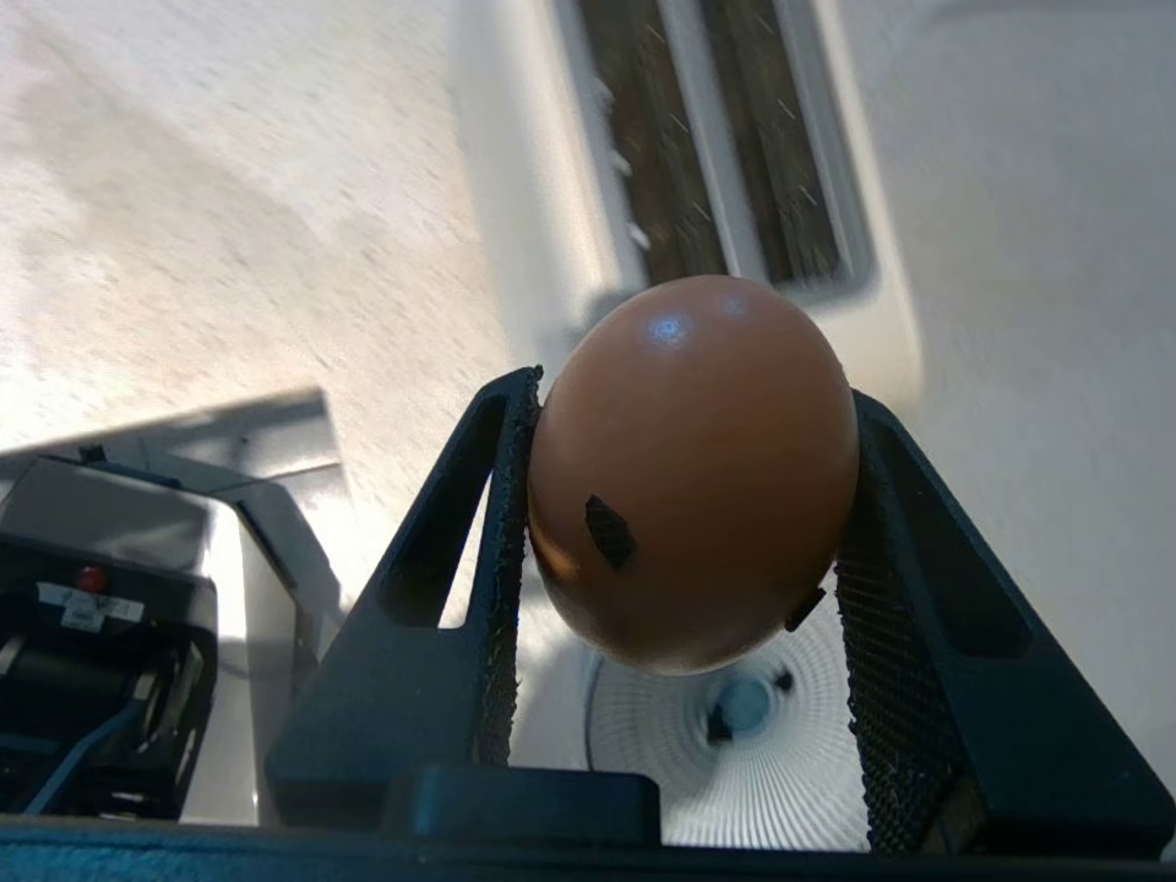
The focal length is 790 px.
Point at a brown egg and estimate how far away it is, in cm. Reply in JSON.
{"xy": [696, 426], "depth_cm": 8.8}
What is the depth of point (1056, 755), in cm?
6.6
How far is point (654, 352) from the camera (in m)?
0.092
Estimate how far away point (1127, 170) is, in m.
0.512
